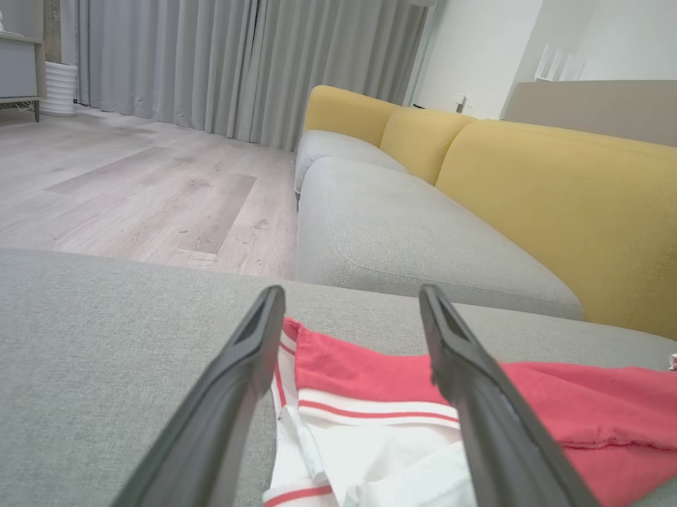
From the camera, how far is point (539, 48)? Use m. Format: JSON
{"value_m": 1.63}

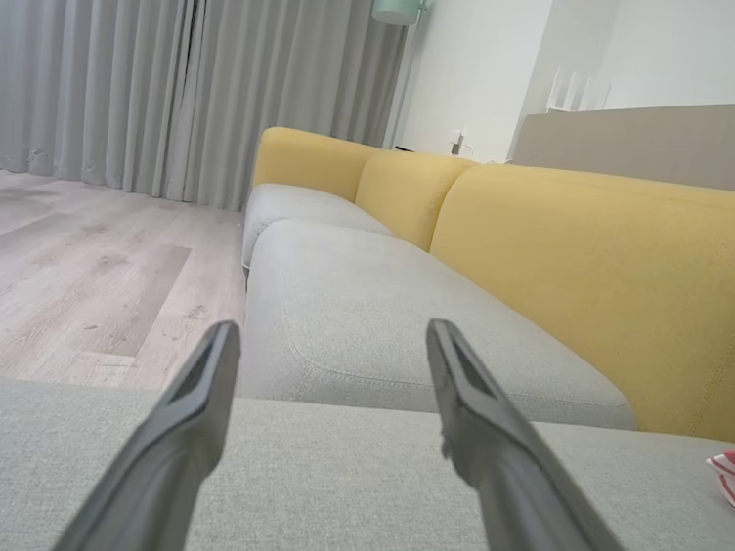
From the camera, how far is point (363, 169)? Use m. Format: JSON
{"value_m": 2.80}

